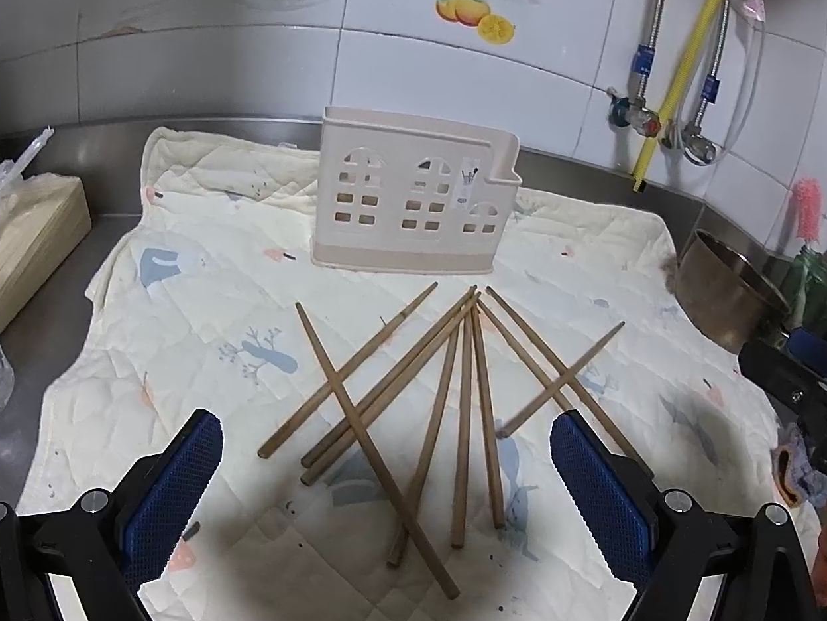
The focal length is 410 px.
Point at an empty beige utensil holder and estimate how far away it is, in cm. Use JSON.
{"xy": [413, 198], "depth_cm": 35.6}
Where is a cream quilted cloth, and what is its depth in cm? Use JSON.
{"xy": [224, 294], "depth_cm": 33.0}
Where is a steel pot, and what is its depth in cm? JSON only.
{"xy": [726, 287], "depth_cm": 36.3}
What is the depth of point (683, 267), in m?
0.448
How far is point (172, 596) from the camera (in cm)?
14.0
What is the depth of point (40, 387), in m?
0.222
